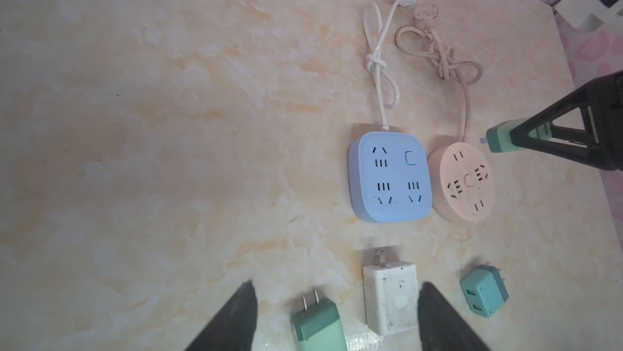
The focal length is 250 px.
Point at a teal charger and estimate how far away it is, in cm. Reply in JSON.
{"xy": [483, 285], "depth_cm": 31.2}
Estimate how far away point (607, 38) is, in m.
0.59
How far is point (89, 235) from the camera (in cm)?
19.9
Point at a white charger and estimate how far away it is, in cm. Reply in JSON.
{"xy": [391, 279], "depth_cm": 25.8}
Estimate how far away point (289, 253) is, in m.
0.26
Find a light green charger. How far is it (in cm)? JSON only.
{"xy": [316, 323], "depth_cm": 22.5}
